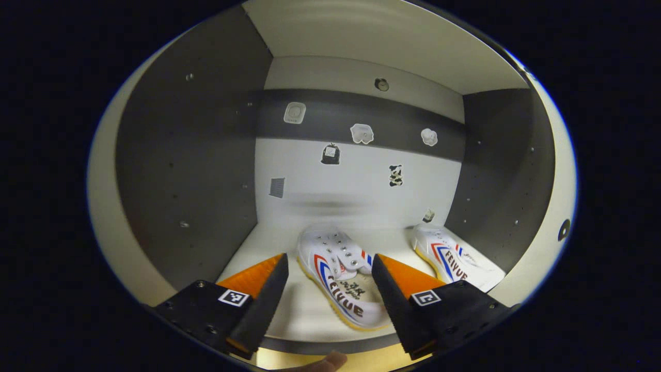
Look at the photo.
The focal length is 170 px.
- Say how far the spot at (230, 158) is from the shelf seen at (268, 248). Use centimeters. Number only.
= 18.1
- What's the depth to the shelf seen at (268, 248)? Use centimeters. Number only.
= 25.9
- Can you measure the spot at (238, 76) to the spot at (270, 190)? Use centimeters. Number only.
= 25.0
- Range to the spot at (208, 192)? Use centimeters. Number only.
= 15.8
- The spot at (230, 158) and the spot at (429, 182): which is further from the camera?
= spot at (429, 182)
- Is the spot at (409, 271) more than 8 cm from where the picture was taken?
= yep
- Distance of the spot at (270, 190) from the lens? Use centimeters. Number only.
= 31.8
